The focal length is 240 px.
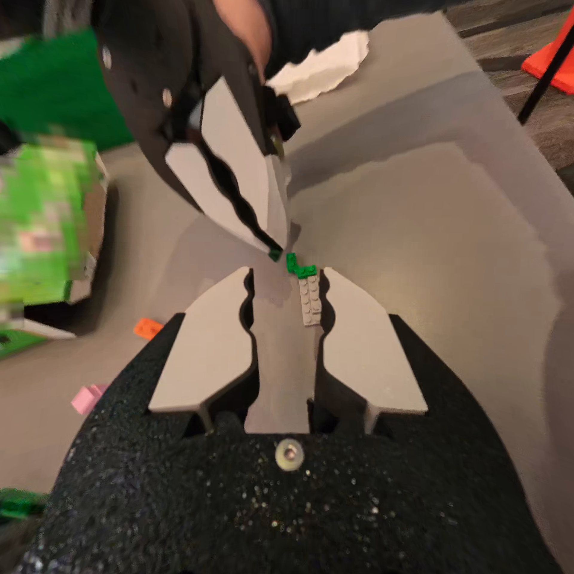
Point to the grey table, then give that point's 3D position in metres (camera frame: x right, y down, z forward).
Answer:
(419, 248), at (0.107, -0.031, 0.194)

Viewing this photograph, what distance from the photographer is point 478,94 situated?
0.817 feet

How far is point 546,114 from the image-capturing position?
1.051m

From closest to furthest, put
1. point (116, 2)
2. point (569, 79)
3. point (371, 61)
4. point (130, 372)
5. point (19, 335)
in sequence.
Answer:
point (130, 372) → point (116, 2) → point (19, 335) → point (371, 61) → point (569, 79)

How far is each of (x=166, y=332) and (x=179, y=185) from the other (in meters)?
0.118

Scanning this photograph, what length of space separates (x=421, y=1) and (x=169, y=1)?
0.544 feet

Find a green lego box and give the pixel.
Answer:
(40, 223)

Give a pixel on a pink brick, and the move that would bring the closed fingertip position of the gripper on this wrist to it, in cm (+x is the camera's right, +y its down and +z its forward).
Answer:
(87,399), offset (-13.8, 8.6, 2.2)

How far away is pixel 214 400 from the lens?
64 millimetres

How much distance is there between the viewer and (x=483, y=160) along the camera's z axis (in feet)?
0.703

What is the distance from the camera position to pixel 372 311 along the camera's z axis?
3.73 inches

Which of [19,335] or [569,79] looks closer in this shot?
[19,335]

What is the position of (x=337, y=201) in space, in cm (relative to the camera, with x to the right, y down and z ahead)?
(4.9, -8.4, 23.5)

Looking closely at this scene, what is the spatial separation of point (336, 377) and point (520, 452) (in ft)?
0.468

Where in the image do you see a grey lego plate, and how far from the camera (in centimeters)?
[311,302], 19.5 centimeters

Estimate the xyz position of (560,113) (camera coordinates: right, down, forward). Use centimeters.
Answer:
(117.6, -74.5, 103.5)

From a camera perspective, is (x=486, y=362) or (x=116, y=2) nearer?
(x=116, y=2)

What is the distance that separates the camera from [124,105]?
0.144 metres

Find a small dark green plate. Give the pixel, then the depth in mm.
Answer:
(275, 256), 167 mm

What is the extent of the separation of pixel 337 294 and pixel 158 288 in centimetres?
20.6

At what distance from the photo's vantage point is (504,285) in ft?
0.550

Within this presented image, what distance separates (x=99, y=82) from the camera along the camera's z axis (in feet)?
1.002
